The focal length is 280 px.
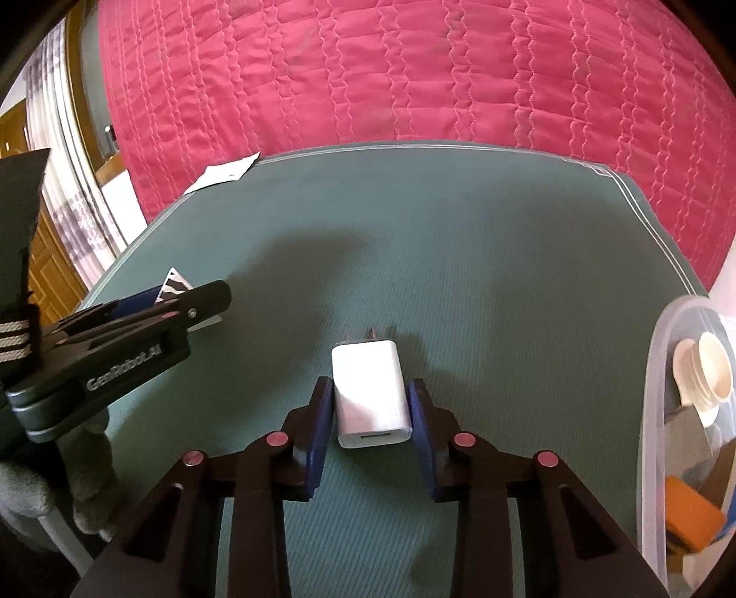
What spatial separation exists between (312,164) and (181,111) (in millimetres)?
418

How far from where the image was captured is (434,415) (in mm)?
90

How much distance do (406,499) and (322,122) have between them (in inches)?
20.47

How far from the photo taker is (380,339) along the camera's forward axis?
156 mm

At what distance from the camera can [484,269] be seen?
18.0 cm

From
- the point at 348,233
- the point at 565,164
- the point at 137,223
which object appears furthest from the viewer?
the point at 137,223

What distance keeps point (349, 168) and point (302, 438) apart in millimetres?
344

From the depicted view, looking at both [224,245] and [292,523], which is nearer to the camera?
[292,523]

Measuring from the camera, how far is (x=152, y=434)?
129mm

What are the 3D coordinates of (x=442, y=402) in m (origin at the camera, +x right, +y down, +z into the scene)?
(0.035, 0.043, 0.126)

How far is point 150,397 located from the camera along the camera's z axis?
148mm

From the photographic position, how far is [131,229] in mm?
1187

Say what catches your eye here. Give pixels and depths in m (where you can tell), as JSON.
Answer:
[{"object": "white plug charger", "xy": [368, 391], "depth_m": 0.113}, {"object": "orange block", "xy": [689, 515]}, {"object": "wedge", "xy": [173, 281], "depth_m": 0.156}, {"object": "clear plastic bin", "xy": [658, 414]}, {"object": "white cap", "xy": [704, 368]}]

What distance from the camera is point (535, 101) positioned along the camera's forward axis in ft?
0.941

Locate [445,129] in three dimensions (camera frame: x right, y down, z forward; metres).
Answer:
(0.123, -0.289, 0.372)

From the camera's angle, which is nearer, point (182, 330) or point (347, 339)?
point (182, 330)

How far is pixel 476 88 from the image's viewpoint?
1.007 feet

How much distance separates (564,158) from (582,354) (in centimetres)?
36.0
